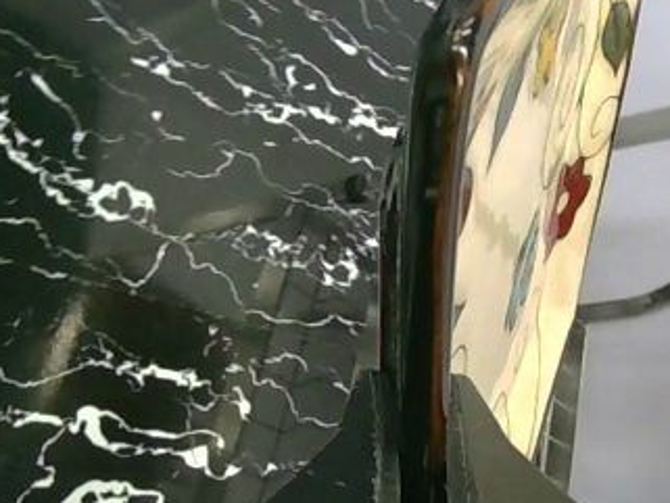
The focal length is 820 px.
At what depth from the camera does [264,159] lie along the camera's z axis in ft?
1.928

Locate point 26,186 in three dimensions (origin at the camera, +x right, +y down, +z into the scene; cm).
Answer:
(-16.1, -3.3, 45.2)

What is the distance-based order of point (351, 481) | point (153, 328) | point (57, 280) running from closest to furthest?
point (351, 481) → point (57, 280) → point (153, 328)

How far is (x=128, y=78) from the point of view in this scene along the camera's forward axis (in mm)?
512

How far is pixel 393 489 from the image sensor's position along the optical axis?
3.94 inches

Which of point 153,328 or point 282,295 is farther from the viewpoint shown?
point 282,295

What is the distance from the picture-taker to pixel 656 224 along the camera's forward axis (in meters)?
0.812

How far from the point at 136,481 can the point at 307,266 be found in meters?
0.201

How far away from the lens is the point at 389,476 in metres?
0.100

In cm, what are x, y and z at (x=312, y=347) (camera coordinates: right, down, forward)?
(-1.6, 7.0, 59.8)

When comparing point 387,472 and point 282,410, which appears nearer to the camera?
point 387,472

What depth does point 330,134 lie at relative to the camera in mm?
646

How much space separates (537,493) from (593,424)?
2.529 ft

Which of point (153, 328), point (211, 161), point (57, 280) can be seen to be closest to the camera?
point (57, 280)

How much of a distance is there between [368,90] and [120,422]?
0.352 meters

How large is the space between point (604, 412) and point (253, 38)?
49.8 cm

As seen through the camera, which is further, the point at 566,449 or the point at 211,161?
the point at 566,449

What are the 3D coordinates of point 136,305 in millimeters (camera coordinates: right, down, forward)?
(-114, 32, 492)

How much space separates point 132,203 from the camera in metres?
0.501

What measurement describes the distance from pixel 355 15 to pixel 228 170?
21.2 cm

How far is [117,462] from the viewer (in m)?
0.468

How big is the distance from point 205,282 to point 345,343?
0.137 metres

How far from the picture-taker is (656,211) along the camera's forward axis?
0.815 metres
